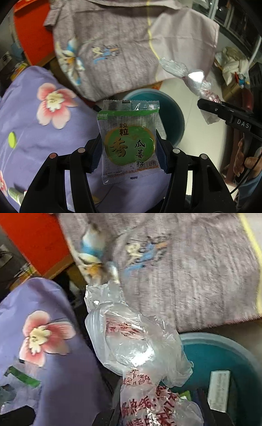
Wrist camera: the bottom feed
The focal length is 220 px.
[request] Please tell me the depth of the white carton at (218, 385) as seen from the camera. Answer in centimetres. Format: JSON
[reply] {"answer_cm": 30.9}
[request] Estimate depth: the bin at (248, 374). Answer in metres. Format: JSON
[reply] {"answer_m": 0.268}
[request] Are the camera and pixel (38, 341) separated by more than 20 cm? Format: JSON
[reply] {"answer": true}
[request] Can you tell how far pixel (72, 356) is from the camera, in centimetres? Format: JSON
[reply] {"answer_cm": 36.8}
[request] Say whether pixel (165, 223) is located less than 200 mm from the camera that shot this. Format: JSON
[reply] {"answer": false}
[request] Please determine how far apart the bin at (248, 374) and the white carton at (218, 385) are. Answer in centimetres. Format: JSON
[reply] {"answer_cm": 5.7}
